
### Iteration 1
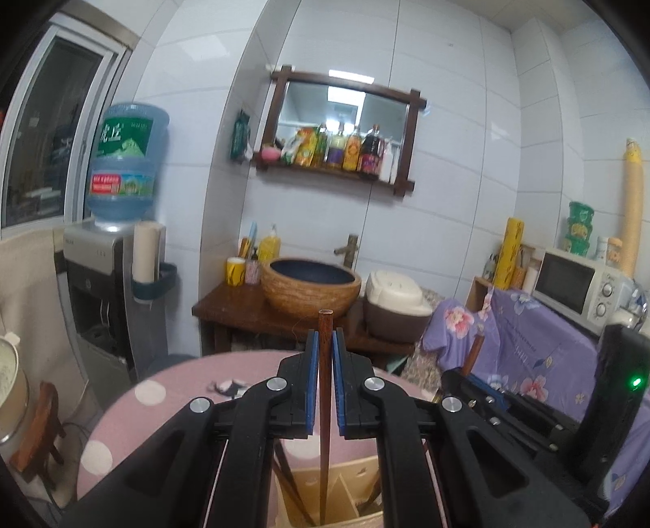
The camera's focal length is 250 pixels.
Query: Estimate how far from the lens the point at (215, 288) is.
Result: 38.3 in.
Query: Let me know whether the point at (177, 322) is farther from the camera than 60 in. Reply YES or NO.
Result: NO.
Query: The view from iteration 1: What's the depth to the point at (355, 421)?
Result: 2.5 in.

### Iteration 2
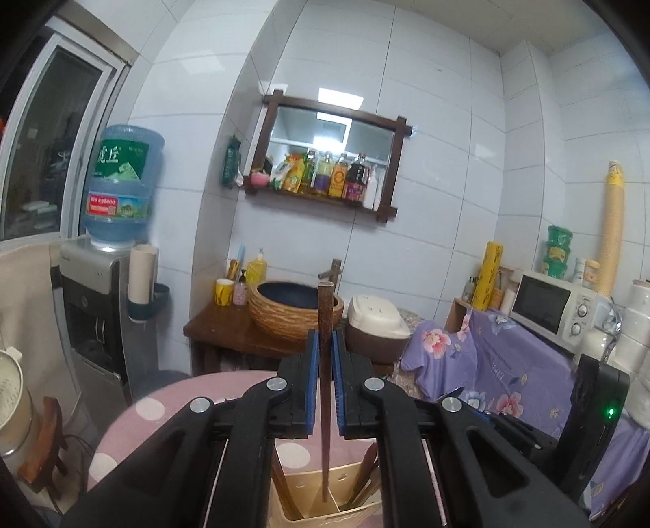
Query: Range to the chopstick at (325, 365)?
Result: 4.5 in.
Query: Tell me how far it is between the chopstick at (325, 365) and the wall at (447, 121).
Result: 60.3 in.
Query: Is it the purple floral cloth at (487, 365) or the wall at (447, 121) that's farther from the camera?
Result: The wall.

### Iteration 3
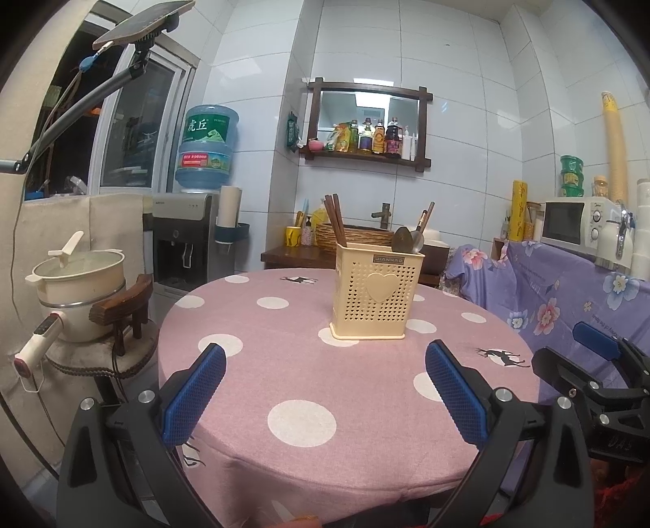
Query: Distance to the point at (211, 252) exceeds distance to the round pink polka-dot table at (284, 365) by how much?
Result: 25.4 in.
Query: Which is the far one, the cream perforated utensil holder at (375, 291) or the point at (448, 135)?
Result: The point at (448, 135).
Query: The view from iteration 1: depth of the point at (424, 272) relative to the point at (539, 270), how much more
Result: 15.6 in.
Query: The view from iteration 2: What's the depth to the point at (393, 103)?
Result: 43.2 in.
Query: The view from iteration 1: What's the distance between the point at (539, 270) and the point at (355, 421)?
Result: 48.9 in.
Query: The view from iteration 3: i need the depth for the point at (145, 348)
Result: 18.0 in.
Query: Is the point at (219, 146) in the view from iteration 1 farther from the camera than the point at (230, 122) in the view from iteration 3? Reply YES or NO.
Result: NO.
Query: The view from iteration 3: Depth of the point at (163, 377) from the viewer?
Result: 9.8 in.
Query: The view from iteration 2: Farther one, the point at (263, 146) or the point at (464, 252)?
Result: The point at (464, 252).
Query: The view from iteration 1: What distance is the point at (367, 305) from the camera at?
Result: 32.0 in.
